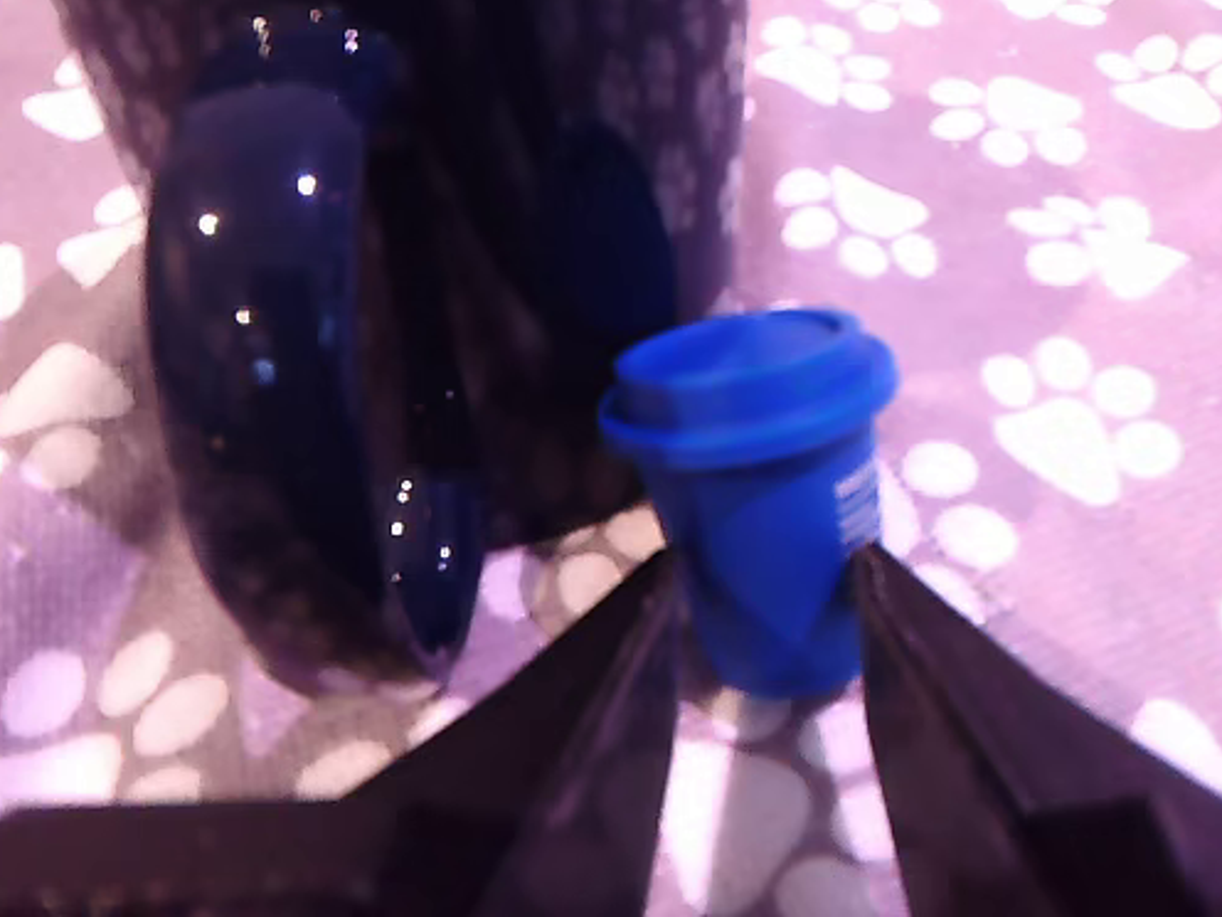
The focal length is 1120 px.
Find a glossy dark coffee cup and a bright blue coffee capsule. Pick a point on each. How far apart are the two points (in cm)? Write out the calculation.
Glossy dark coffee cup: at (415, 104), depth ≈ 10.9 cm
Bright blue coffee capsule: at (762, 484), depth ≈ 12.3 cm
Gap across the image ≈ 5.2 cm
Depth gap = 12.3 - 10.9 = 1.4 cm
Straight-line distance = √(gap across the image² + depth gap²) = √(5.2² + 1.4²) = 5.4 cm
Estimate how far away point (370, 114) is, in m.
0.101
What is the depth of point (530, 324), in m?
0.134
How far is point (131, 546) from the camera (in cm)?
16.0
